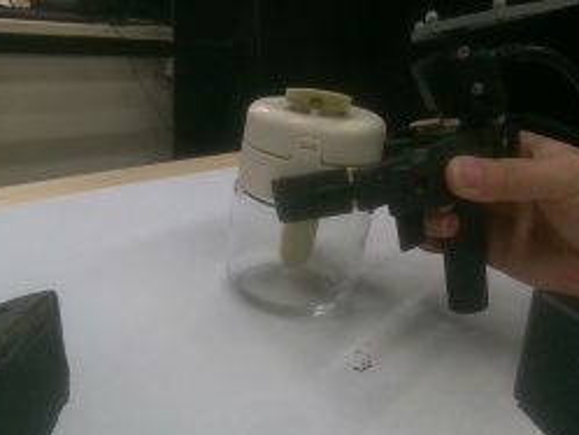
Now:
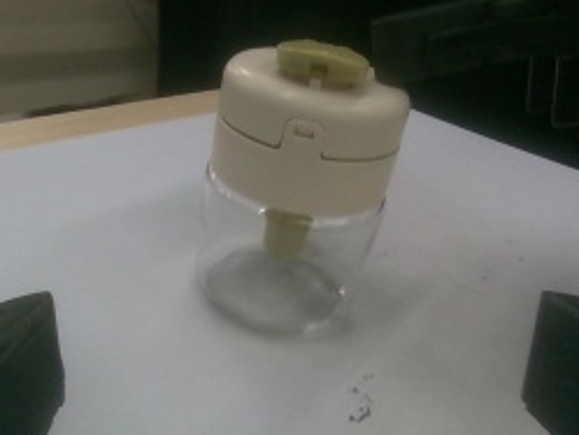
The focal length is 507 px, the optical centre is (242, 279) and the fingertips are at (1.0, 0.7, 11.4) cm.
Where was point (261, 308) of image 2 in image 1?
[280, 295]
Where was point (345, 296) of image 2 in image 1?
[347, 285]
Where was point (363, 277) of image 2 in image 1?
[363, 280]
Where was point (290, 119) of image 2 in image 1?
[298, 137]
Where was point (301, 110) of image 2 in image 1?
[305, 130]
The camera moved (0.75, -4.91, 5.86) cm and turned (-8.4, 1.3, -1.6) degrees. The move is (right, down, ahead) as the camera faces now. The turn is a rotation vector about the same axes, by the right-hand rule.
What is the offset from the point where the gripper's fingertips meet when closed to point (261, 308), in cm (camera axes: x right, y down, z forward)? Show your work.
In image 1: (280, 295)
Lens distortion: small
With the camera's turn undone = (280, 295) rotated by (8.4, -1.3, 1.6) degrees = (269, 221)
Parallax in y = 221 - 308 = -87 px
Pixels from centre = 221 - 279 = -58 px
Depth = (focal length * move down - pixels from centre * move ahead) / parallax = (507 * (-4.91) - (-58) * 5.86) / (-87) = (-2489.37 - (-339.88)) / (-87) = -2149.49 / (-87) = 24.7 cm
Right of the camera = (x - centre x) * depth / focal length = (261 - 242) * 24.7 / 507 = 0.9 cm
Down from the camera = (y - centre y) * depth / focal length = (308 - 279) * 24.7 / 507 = 1.4 cm
From the fingertips = (right, down, depth) - fingertips = (0.9, 1.4, 24.7) - (1.0, 0.7, 11.4) = (-0.1, 0.7, 13.3) cm
If I closed now, would that point be between the fingertips? no
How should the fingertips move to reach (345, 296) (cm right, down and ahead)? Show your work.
In image 1: (347, 285)
Lens distortion: small
With the camera's turn undone = (347, 285) rotated by (8.4, -1.3, 1.6) degrees = (337, 213)
Parallax in y = 213 - 296 = -83 px
Pixels from centre = 213 - 279 = -66 px
Depth = (focal length * move down - pixels from centre * move ahead) / parallax = (507 * (-4.91) - (-66) * 5.86) / (-83) = (-2489.37 - (-386.76)) / (-83) = -2102.61 / (-83) = 25.3 cm
Right of the camera = (x - centre x) * depth / focal length = (345 - 242) * 25.3 / 507 = 5.1 cm
Down from the camera = (y - centre y) * depth / focal length = (296 - 279) * 25.3 / 507 = 0.8 cm
From the fingertips = (right, down, depth) - fingertips = (5.1, 0.8, 25.3) - (1.0, 0.7, 11.4) = (4.1, 0.1, 13.9) cm
If I closed now, would that point be between the fingertips? no
